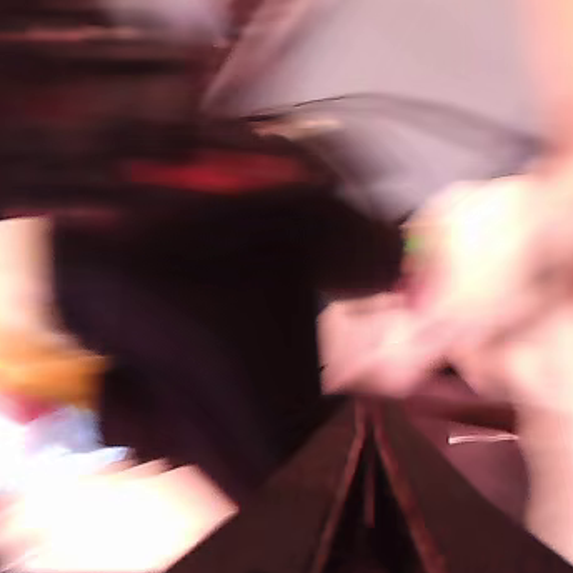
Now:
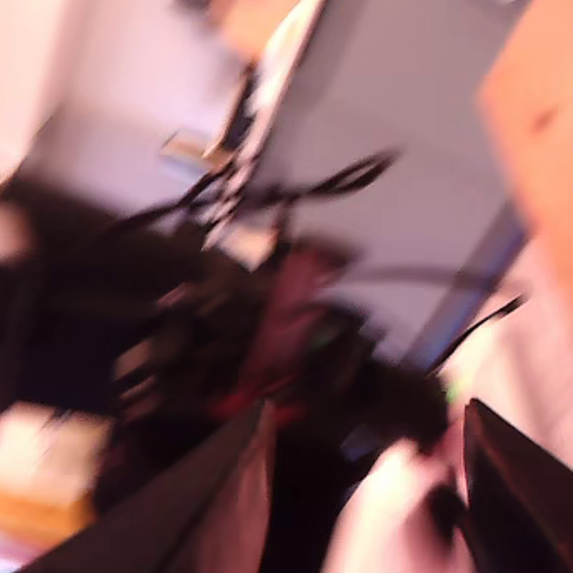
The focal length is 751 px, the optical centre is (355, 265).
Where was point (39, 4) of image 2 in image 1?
out of view
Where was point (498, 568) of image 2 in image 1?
on the gripper
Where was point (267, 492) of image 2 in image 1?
on the gripper
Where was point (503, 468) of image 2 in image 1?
on the gripper
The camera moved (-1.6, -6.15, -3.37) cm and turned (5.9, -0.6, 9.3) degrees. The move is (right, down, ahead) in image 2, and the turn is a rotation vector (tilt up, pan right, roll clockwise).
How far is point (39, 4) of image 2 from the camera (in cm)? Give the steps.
Match in image 1: out of view, so can't triangulate
Estimated depth ≈ 219.7 cm
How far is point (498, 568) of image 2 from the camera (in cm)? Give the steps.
Match in image 1: it moves with the camera, so can't triangulate
Estimated depth ≈ 11.0 cm
